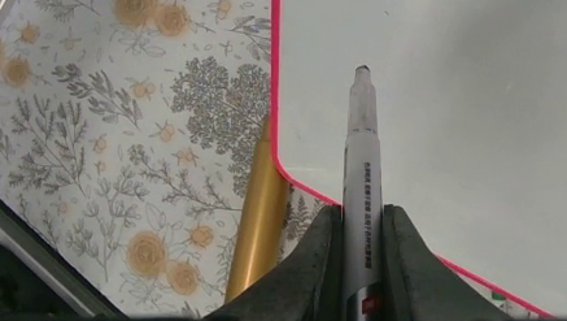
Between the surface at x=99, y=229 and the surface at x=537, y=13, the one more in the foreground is the surface at x=537, y=13.
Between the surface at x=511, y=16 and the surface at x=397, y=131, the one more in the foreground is the surface at x=511, y=16.
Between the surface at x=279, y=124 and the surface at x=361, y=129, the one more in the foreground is the surface at x=361, y=129.
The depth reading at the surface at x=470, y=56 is 0.260 meters.
